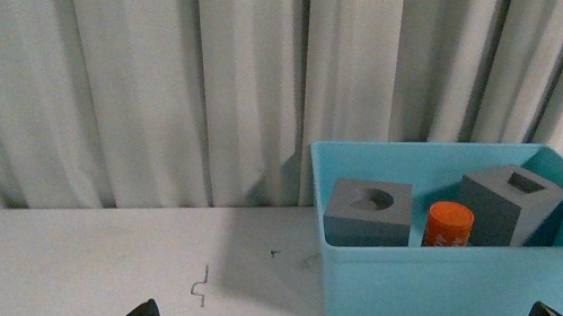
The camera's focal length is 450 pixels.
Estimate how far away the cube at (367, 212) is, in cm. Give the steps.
Actual size ≈ 8.8 cm
Opposite edges: (325, 212), (411, 212)
Size in the image = 411 - 325 = 86 px
Distance = focal length × actual size / size in the image = 450 × 8.8 / 86 = 46.0 cm
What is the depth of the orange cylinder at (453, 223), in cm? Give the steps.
Actual size ≈ 4.4 cm
Opposite edges: (427, 223), (472, 223)
Size in the image = 472 - 427 = 45 px
Distance = focal length × actual size / size in the image = 450 × 4.4 / 45 = 44.0 cm
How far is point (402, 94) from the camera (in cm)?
56.6
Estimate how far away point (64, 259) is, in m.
0.53
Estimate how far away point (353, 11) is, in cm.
48.2
